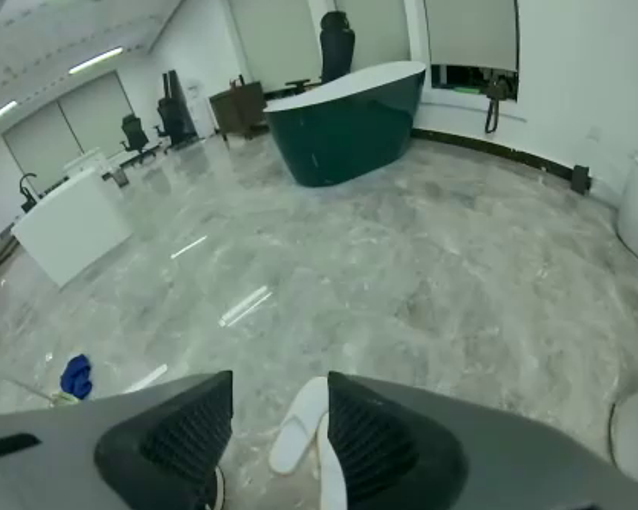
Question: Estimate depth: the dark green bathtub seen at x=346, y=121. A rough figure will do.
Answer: 118 cm

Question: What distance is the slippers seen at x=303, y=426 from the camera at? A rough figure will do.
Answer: 49 cm

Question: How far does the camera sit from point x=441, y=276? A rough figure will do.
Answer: 81 cm

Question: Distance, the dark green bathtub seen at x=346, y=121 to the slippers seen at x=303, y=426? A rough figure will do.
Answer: 135 cm

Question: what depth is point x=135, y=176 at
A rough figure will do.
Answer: 316 cm

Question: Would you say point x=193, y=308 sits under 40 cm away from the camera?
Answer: No

